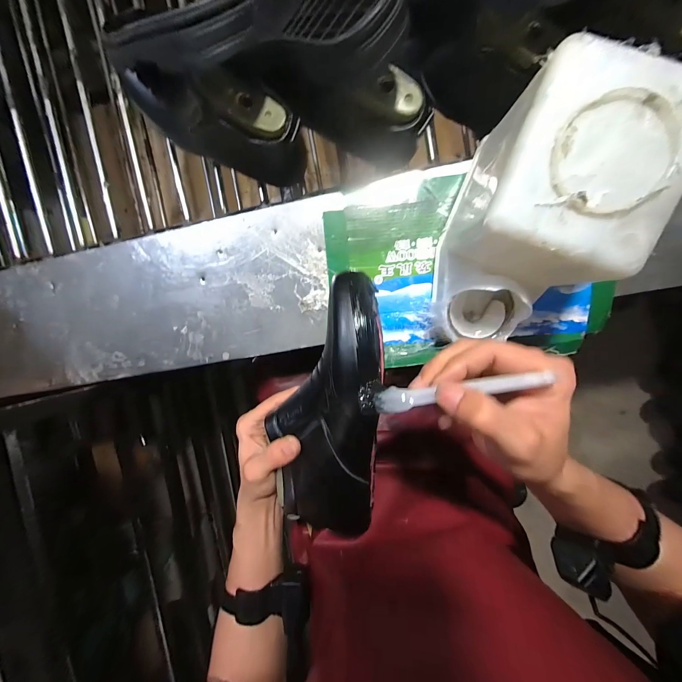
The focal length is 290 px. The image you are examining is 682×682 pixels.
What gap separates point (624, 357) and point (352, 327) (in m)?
1.42

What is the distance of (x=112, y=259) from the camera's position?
1.505ft

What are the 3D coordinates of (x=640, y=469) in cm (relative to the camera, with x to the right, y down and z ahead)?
(118.0, 50.8, 113.1)

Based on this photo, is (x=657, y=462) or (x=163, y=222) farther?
(x=657, y=462)

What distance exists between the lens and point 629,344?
110.3cm

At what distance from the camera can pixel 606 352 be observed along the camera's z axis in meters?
1.19

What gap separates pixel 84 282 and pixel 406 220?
0.53 m

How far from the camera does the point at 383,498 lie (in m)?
0.41

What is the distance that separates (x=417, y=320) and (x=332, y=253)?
0.15m

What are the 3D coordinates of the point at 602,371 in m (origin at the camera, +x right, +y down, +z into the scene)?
(1.112, 0.129, 1.218)

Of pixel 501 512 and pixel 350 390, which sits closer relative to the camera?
pixel 350 390

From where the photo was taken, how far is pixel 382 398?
233 millimetres

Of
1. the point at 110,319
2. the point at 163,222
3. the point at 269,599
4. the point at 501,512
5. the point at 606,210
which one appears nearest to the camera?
the point at 606,210

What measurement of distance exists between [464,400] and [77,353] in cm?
61.2

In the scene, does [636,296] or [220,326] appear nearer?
[220,326]

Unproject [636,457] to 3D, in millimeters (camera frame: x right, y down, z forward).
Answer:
(1168, 459, 1133)

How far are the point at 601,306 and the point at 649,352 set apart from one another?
1.01 m

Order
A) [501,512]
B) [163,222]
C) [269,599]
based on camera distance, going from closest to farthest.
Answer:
[269,599] → [501,512] → [163,222]

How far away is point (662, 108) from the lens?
8.13 inches

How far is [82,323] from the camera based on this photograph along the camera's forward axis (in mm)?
484

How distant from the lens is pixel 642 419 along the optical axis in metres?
1.08

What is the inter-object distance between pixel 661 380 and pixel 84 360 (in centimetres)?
166.3

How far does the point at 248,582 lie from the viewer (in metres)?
0.35
